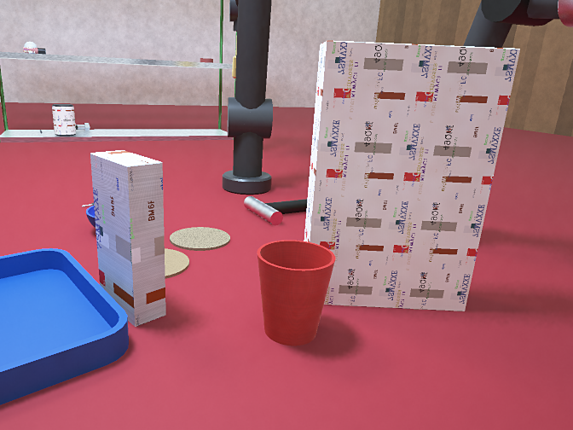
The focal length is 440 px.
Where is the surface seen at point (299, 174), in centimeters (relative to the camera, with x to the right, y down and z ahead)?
(3.6, -11.3, 122.9)

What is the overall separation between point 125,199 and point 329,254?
211 mm

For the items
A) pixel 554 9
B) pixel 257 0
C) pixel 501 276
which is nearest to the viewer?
pixel 554 9

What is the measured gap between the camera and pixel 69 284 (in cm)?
52.1

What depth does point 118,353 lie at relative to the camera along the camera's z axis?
0.398m

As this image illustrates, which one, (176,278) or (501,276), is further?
(501,276)

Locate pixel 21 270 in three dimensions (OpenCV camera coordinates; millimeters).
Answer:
(-339, 70, 536)

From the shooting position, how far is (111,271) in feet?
1.534

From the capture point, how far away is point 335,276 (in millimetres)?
517

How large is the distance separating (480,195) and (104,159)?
40.2 cm

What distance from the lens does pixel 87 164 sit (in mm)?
1197

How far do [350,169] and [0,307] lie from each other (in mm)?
412

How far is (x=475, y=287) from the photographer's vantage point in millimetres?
605

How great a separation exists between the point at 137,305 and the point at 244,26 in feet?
2.115

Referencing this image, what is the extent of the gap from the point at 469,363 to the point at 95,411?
0.344 metres

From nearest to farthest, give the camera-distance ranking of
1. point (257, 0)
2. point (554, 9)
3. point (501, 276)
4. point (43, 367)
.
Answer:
point (43, 367) < point (554, 9) < point (501, 276) < point (257, 0)

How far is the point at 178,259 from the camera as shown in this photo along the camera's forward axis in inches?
24.11

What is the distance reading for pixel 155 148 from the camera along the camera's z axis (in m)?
1.497

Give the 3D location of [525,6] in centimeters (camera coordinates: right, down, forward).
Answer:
(28.1, -24.7, 53.9)

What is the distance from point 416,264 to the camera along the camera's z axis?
0.517 m

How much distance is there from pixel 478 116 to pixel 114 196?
0.383 meters

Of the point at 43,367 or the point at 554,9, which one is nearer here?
the point at 43,367
